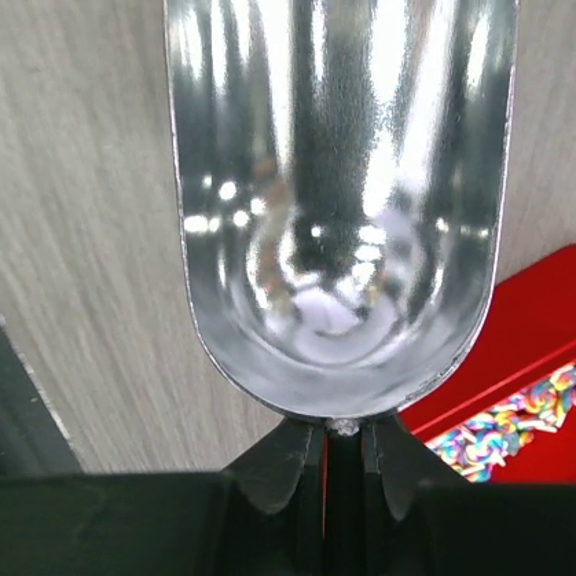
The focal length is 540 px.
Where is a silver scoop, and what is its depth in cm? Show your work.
Position in the image: (341, 129)
Endpoints: (180, 209), (499, 209)
Span in the image = 499 − 180 = 319 px
Real span ≈ 6.5 cm
Depth = focal length × real span ÷ span in the image = 540 × 6.5 ÷ 319 = 11.0 cm
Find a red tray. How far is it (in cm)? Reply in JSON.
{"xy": [564, 308], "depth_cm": 26.6}
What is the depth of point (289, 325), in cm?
11.1
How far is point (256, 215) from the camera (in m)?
0.10
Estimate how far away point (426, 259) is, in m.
0.11
